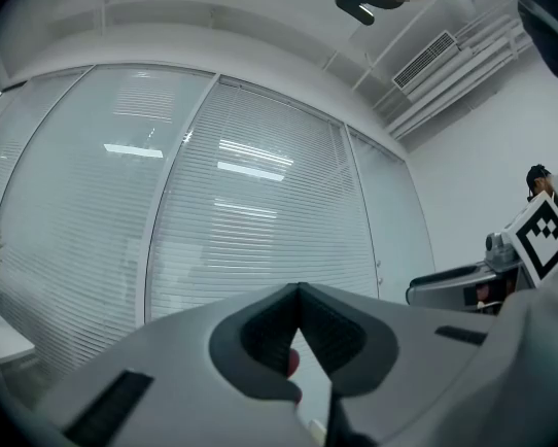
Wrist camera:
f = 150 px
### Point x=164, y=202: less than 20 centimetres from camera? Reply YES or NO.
NO

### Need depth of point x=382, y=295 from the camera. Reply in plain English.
Looks like 66 centimetres.

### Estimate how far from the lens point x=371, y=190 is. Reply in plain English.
Around 86 centimetres.

